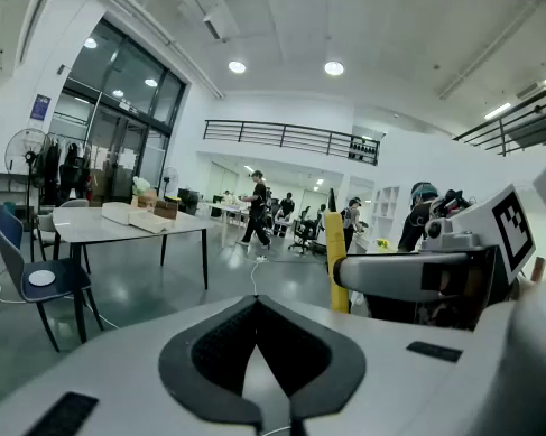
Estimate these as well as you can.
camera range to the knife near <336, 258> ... 14.0 centimetres
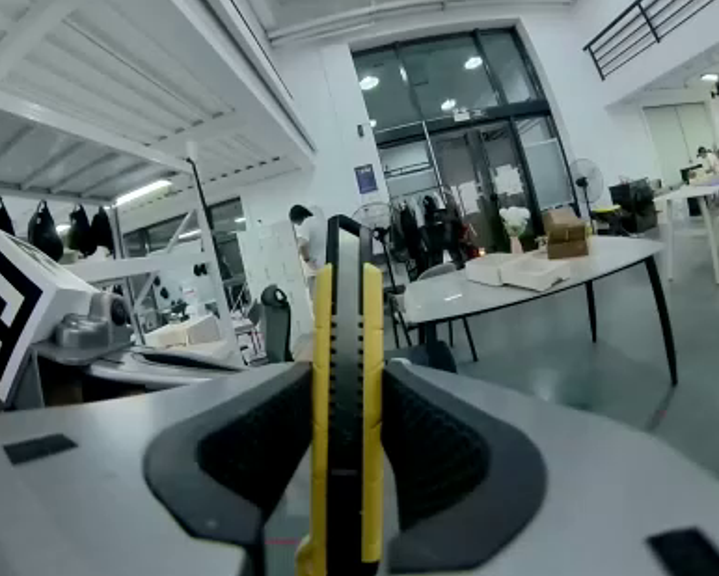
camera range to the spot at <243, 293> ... 459.4 centimetres
